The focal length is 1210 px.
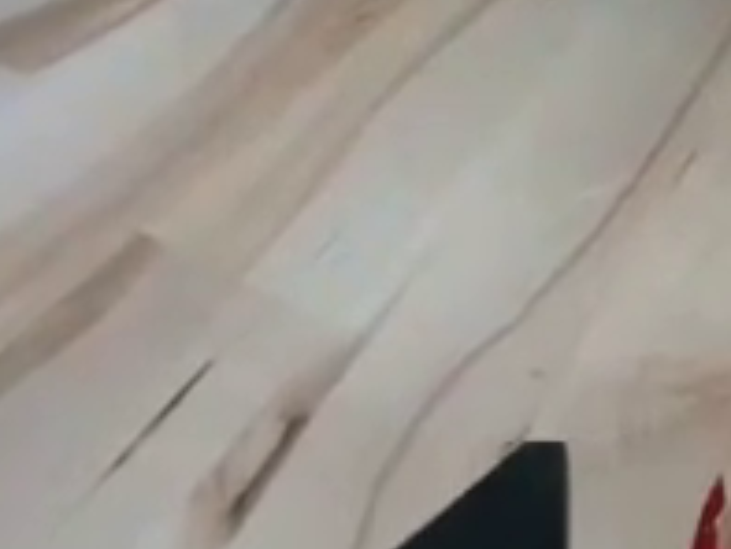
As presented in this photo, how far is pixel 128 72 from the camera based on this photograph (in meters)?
0.289

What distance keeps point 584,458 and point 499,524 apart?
0.470 feet

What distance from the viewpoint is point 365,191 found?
27.1 centimetres

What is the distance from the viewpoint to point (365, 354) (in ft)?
0.775

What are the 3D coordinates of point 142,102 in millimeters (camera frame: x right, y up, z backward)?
(-48, 38, -283)

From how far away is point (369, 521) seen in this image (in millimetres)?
209

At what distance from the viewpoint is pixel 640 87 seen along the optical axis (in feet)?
1.040

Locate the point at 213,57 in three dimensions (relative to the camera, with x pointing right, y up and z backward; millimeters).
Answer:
(-34, 52, -298)

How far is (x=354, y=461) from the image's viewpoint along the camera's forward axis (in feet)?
0.715

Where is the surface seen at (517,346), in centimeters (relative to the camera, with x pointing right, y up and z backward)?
(3.1, -1.5, -24.3)

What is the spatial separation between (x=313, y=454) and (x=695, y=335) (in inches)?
3.46

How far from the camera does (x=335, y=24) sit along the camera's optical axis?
12.41 inches

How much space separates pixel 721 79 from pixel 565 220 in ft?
0.279

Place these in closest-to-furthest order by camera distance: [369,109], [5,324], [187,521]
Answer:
[187,521]
[5,324]
[369,109]

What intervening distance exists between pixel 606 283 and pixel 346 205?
59 mm

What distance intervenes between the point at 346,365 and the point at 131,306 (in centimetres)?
4.2

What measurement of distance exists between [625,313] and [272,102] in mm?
97

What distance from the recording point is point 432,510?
21.2 centimetres

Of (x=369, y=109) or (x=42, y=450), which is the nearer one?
(x=42, y=450)

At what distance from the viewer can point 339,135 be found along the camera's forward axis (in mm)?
284

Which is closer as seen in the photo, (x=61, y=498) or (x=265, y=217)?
(x=61, y=498)

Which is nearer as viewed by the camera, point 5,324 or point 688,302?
point 5,324

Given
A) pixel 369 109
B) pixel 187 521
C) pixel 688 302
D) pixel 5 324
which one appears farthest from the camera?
pixel 369 109
